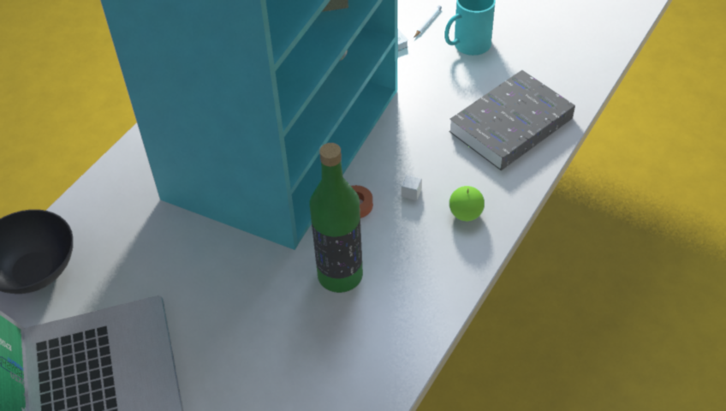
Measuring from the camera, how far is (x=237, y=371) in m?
1.48

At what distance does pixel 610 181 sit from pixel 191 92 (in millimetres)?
1515

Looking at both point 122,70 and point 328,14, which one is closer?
point 122,70

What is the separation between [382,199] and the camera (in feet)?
5.56

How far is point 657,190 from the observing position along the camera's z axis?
2597 millimetres

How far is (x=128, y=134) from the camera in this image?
1816 millimetres

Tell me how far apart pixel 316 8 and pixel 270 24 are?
0.07 m

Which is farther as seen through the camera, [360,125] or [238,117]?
[360,125]

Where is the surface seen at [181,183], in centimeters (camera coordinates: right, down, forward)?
(-30.9, -3.7, 163.6)

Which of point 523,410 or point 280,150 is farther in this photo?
point 523,410

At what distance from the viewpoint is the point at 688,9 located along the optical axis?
121.03 inches

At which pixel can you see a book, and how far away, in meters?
[511, 119], 1.765 meters

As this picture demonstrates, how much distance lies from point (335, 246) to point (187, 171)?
11.94 inches

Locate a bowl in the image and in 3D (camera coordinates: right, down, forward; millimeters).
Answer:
(32, 250), at (-565, 77, 1640)

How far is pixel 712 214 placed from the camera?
2539mm

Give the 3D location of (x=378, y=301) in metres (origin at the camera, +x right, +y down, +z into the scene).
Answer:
(0.026, 0.157, 1.558)

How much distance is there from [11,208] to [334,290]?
1401mm

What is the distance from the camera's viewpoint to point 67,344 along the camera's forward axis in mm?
1509

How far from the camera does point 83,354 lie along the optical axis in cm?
149.6
